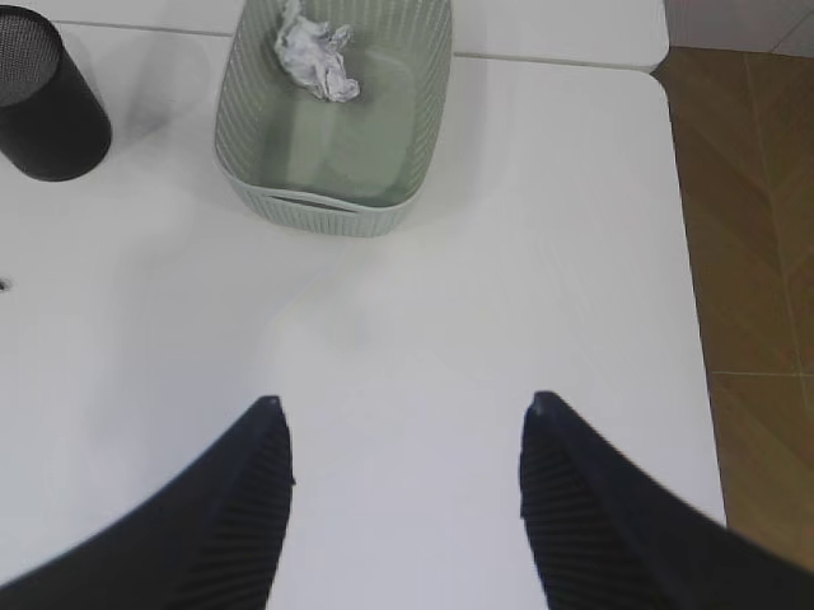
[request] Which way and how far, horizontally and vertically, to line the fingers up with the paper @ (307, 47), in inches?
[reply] Left: 2.6in / up: 1.4in.
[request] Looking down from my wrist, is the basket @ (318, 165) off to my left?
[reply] Yes.
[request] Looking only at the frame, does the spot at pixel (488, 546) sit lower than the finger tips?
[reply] Yes.
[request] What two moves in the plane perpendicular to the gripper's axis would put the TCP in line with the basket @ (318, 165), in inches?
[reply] Left: 2.5in / down: 2.2in.
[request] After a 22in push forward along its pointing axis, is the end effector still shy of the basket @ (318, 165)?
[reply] No.
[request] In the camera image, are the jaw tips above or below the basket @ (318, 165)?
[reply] Below.
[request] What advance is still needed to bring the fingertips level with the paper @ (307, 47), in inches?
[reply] 16.6in.
